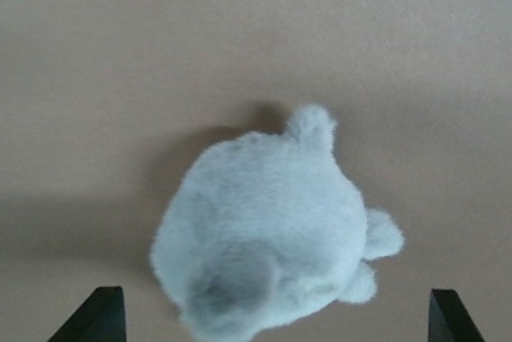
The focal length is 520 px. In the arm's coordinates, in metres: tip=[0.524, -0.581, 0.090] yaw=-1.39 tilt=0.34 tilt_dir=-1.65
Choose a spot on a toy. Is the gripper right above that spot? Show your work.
Toy: at (265, 238)
Spot straight below the gripper: (260, 287)
Error right in the picture ≈ 0.004 m
Error up in the picture ≈ 0.013 m
Picture right, in the arm's axes = (cos(yaw), sin(yaw)) = (cos(-1.39), sin(-1.39)) = (0.180, -0.984)
Picture up, in the arm's axes = (-sin(yaw), cos(yaw)) = (0.984, 0.180)
Move = error right × picture right + error up × picture up = 0.004 × (0.180, -0.984) + 0.013 × (0.984, 0.180) = (0.014, -0.002) m
Goal = tip + move = (0.524, -0.581) + (0.014, -0.002) = (0.538, -0.583) m
Distance to move = √(0.014² + (-0.002)²) = 0.014 m
Lined up (within 0.02 m)? 0.014 < 0.02, so yes
